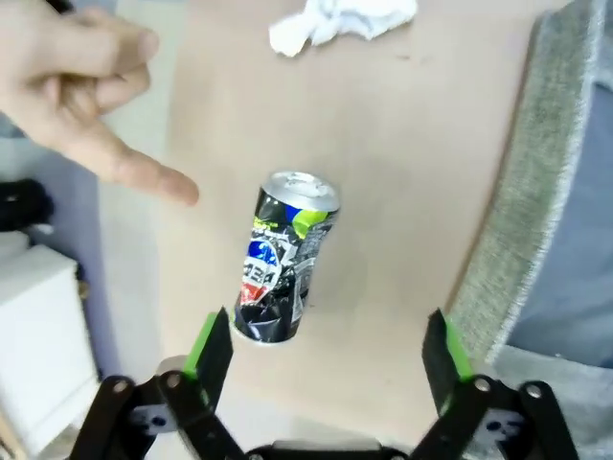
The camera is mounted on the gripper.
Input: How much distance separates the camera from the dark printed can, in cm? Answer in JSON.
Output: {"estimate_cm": 21.5}
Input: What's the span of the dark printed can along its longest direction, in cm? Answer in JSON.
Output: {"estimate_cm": 12.0}
